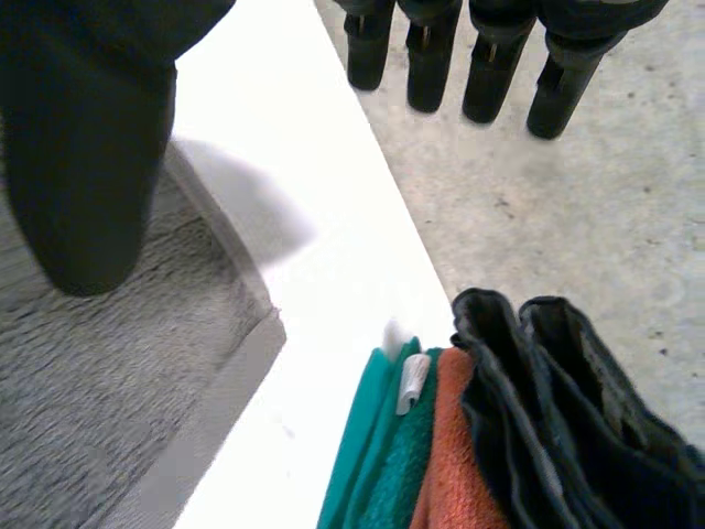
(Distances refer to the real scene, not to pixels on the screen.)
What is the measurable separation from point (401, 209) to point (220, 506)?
0.416 metres

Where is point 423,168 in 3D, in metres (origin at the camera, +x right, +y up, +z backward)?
(0.091, 0.113, -0.528)

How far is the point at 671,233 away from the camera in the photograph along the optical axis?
464mm

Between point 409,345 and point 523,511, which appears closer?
point 523,511

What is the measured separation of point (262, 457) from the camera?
175 mm

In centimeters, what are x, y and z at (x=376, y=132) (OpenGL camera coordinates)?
(3.4, 15.8, -53.4)

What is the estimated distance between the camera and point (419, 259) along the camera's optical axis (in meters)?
0.510

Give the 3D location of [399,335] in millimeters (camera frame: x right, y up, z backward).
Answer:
(42, -62, -360)

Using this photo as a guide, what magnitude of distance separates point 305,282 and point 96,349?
0.133 meters

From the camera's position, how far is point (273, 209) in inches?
9.96

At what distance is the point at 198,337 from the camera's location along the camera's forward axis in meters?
0.170

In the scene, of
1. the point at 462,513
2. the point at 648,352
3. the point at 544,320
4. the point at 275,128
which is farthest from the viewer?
the point at 648,352

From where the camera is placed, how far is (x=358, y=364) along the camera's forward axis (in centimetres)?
27.5

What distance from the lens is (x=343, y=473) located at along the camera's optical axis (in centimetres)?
21.1

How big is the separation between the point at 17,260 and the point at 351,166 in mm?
318

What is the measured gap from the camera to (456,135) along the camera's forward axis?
0.505 metres

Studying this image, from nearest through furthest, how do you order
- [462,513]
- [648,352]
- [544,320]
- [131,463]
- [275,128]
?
[131,463] → [462,513] → [544,320] → [275,128] → [648,352]

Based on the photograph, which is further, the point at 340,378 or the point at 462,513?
the point at 340,378

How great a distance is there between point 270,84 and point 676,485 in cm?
31.1

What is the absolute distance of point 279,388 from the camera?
200 millimetres

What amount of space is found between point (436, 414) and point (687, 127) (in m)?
0.420

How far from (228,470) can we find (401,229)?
0.366 m
